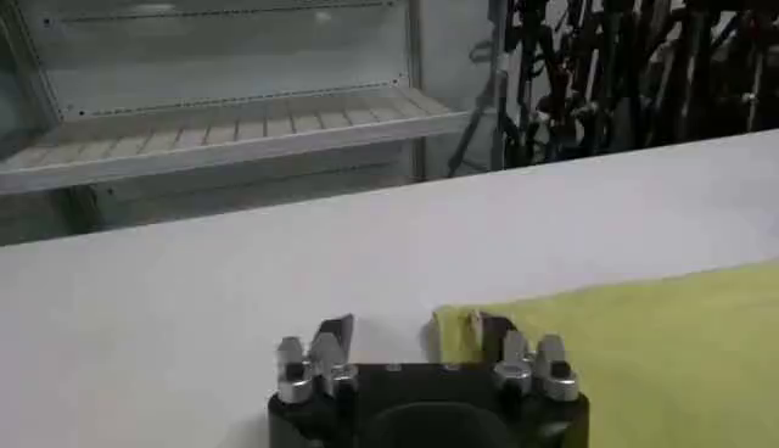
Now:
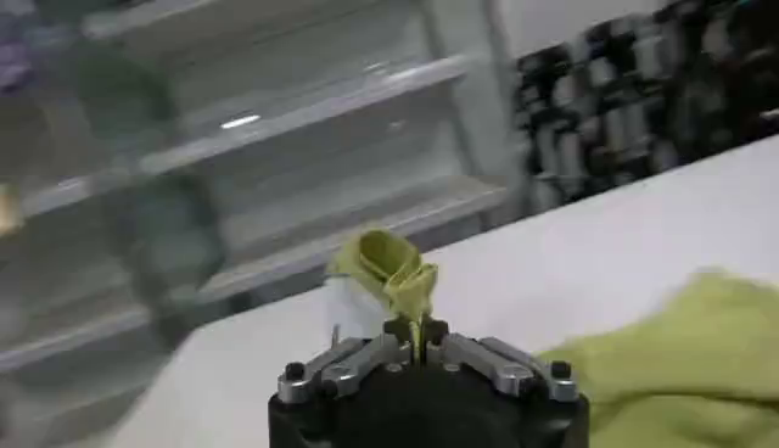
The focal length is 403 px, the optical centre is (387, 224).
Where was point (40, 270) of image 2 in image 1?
out of view
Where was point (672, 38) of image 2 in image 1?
out of view
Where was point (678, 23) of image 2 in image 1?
out of view
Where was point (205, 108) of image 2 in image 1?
out of view
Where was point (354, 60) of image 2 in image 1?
out of view
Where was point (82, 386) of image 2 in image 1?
out of view
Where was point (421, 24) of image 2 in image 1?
out of view
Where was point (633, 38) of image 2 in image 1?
out of view
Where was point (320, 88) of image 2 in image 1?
out of view
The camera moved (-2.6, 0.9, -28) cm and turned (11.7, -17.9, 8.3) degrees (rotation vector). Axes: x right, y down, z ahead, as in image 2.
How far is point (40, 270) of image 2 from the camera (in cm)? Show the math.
Same point in image 1: out of view, so can't triangulate
Depth ≈ 128.1 cm
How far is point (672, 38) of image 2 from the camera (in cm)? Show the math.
Same point in image 1: out of view, so can't triangulate
Depth ≈ 121.8 cm
